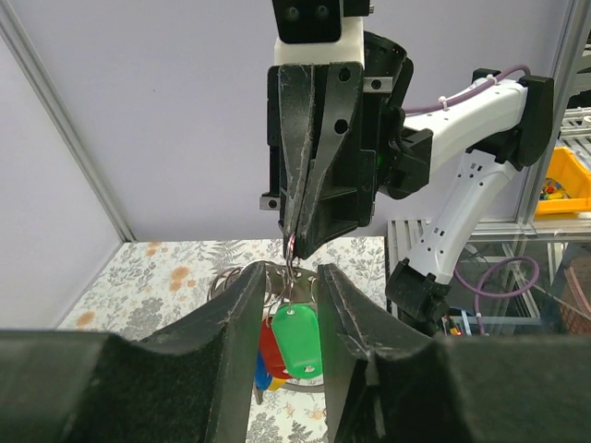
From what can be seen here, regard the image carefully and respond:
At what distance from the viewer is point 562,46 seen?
22.87 inches

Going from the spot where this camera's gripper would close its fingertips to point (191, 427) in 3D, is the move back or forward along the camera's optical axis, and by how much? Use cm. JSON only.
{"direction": "back", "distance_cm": 9.0}

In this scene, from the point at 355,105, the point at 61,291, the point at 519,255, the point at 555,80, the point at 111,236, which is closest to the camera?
the point at 355,105

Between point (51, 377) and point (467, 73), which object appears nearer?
point (51, 377)

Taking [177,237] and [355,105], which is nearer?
[355,105]

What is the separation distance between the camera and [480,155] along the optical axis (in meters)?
0.50

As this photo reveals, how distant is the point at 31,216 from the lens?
75.9 centimetres

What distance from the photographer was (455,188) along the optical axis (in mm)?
519

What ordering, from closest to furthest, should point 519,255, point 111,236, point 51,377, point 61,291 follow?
point 51,377
point 519,255
point 61,291
point 111,236

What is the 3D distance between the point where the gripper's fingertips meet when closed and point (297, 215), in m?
0.03

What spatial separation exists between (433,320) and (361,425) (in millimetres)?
510

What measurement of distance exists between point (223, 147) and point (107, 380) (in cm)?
82.7

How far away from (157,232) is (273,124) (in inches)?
34.81

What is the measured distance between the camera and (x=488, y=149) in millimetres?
490

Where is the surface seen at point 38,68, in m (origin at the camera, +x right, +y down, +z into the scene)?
(-0.555, -0.337, 0.759)

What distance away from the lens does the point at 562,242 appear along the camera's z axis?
746mm

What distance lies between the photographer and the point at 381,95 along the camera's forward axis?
0.23 m

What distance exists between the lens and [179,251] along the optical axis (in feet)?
3.03

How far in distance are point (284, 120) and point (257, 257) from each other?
0.67 metres

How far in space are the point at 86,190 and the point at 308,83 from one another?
884 millimetres

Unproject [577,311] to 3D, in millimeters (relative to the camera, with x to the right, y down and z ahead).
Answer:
(482, 147, 611)

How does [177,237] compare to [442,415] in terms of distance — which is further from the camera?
[177,237]

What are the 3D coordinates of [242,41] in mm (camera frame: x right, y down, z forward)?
(-105, -351, 676)

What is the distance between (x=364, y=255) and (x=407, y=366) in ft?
2.54

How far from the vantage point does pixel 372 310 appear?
9.4 cm

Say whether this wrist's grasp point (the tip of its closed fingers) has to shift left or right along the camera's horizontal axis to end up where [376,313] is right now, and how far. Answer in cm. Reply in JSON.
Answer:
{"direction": "right", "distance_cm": 2.4}

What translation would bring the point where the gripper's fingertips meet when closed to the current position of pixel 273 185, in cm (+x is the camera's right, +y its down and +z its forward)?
(-1.3, -4.7, 10.1)
